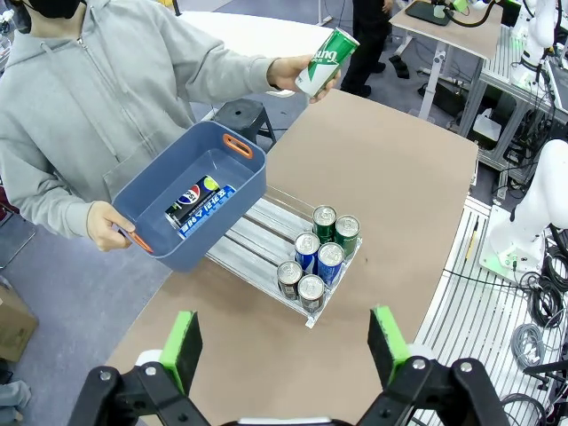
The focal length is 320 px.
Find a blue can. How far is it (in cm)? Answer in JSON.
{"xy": [330, 255], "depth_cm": 62.2}
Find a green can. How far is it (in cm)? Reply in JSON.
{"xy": [348, 226], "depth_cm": 65.1}
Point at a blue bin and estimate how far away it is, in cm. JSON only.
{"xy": [209, 150], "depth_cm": 74.9}
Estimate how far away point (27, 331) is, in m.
1.495
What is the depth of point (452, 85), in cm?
249.1
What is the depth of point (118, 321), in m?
1.599
